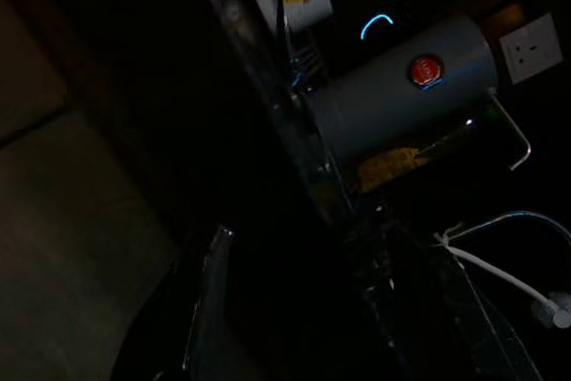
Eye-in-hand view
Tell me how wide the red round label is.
4.3 cm.
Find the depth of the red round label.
62.2 cm.
